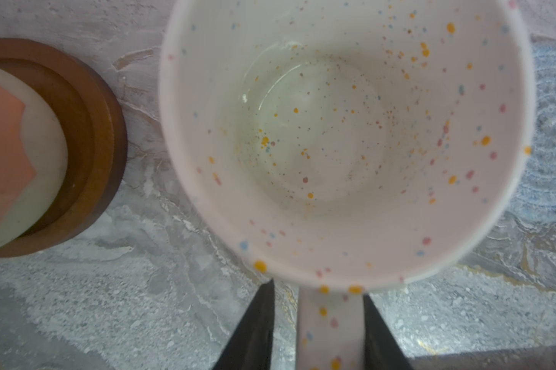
wrist-cam fingertip alignment to the dark brown coaster near x=98, y=146 - 11.4 centimetres left and 2.6 centimetres up
TCP approach distance the dark brown coaster near x=98, y=146 - 6.5 centimetres
